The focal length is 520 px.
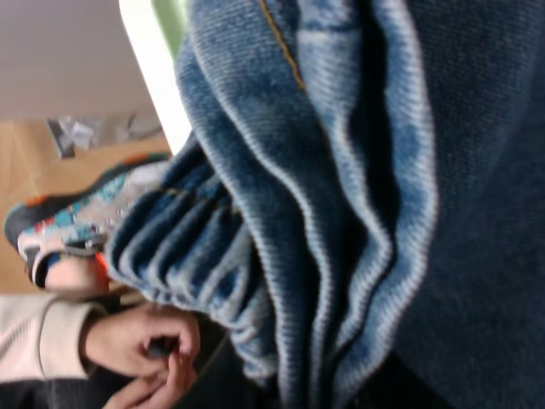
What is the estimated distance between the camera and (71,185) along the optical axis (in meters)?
1.48

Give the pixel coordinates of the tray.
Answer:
[170, 13]

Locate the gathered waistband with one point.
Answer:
(196, 256)

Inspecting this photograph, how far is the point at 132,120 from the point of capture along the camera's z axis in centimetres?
105.2

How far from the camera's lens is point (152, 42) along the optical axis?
304 millimetres

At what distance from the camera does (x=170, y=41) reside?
289mm

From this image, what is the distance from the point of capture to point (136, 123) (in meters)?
1.07

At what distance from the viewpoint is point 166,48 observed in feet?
0.97

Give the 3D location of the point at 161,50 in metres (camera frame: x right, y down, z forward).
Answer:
(-0.064, -0.088, 0.300)

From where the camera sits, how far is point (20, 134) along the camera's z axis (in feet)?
5.17

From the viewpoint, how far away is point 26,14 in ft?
1.28
